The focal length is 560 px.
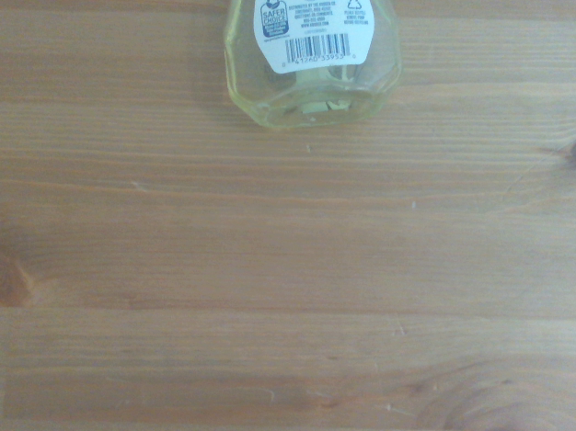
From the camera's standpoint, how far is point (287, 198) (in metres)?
0.25

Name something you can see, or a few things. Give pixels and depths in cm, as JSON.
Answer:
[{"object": "sanitizer", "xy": [311, 64], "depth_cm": 22.5}]

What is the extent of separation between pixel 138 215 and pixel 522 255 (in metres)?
0.17

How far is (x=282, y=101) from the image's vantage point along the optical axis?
0.23 meters

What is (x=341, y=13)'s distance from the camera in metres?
0.23

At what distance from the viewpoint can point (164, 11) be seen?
0.26 meters

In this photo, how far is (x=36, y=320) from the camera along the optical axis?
0.24 meters

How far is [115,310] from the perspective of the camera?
0.24m

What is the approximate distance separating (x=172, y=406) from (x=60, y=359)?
0.05 meters

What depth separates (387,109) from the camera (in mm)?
254

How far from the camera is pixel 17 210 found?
246 millimetres

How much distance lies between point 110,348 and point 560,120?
0.22 metres

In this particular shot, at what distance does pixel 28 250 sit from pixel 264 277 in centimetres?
10.3

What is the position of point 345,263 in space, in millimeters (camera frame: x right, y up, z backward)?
(25, -21, -243)

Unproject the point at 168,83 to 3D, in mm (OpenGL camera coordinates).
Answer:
(-55, 61, -257)
